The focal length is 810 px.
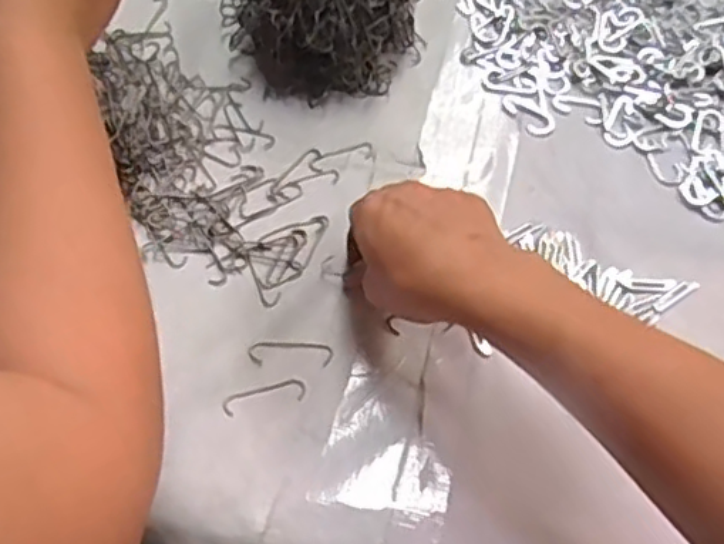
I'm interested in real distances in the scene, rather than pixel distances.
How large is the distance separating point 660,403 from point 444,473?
0.454 feet

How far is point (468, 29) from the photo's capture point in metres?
0.559

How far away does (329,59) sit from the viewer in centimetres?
50.3

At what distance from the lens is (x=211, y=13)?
0.561m

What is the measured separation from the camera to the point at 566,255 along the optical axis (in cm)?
47.3

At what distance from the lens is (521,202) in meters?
0.492

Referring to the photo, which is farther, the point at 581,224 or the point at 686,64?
the point at 686,64

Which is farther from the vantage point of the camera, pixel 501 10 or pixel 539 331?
pixel 501 10

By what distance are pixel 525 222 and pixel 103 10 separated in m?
0.262

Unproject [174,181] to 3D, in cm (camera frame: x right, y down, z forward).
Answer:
(-11.4, -5.5, 49.0)

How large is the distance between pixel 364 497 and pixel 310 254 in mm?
143

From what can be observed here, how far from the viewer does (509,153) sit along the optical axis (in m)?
0.509

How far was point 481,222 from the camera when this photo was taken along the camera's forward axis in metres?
0.382

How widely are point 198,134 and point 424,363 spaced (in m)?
0.207

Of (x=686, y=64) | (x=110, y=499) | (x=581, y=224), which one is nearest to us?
(x=110, y=499)

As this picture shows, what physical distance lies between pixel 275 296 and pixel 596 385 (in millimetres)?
201

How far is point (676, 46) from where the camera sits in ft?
1.800

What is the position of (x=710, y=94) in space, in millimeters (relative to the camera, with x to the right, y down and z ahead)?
(229, -116, 527)

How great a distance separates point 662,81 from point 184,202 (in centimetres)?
32.1

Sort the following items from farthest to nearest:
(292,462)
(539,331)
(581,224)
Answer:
(581,224) → (292,462) → (539,331)

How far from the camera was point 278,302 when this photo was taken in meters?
0.451

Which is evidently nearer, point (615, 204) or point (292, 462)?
point (292, 462)

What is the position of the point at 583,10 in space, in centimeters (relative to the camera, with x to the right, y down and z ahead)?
(15.7, -18.5, 56.9)
